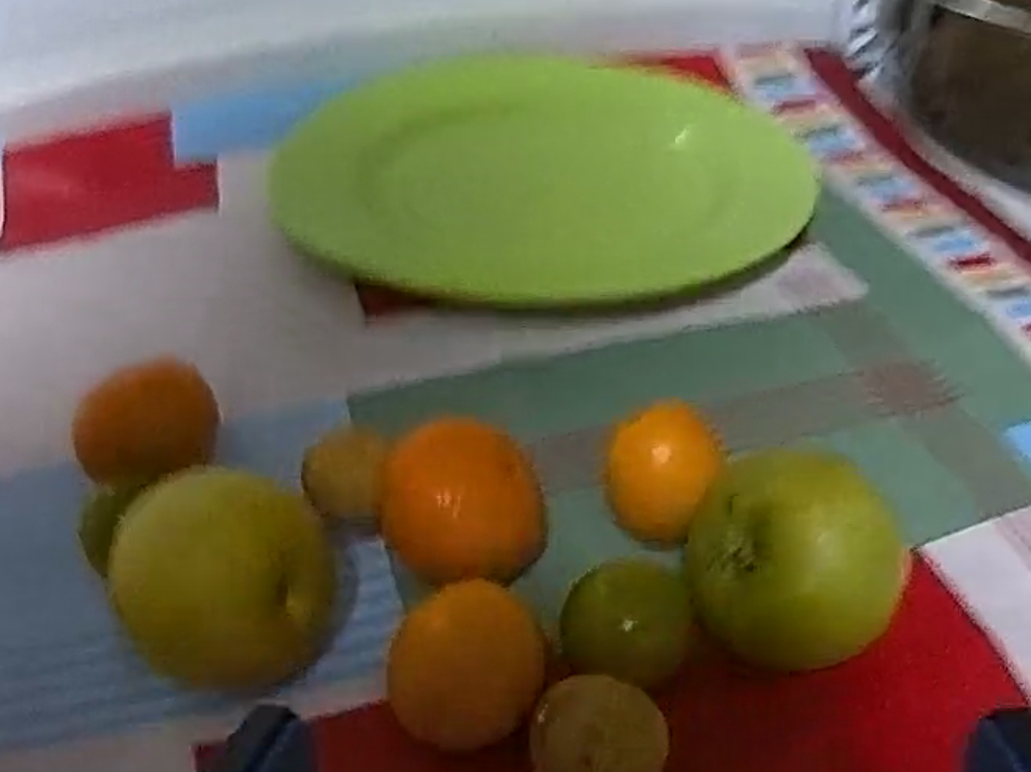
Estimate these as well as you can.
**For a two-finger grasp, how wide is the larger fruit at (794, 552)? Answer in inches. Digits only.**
2

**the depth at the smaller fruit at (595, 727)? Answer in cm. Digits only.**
18

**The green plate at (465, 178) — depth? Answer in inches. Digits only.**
15

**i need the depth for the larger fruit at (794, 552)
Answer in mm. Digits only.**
194

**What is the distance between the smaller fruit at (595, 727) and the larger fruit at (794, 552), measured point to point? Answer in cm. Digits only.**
5

